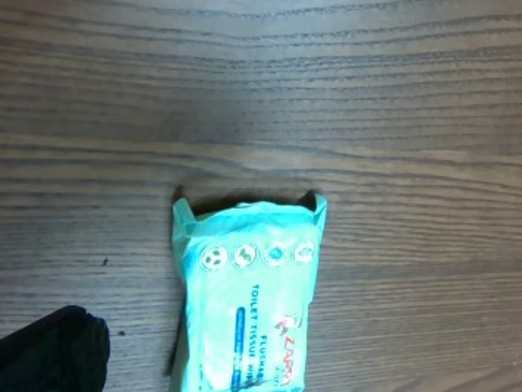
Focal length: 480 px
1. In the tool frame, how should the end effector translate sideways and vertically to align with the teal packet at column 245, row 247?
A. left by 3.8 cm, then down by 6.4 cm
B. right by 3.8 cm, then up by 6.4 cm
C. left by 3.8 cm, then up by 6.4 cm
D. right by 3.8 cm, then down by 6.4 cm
A. left by 3.8 cm, then down by 6.4 cm
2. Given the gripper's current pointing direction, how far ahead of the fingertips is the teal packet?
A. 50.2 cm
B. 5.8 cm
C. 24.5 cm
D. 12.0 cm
D. 12.0 cm
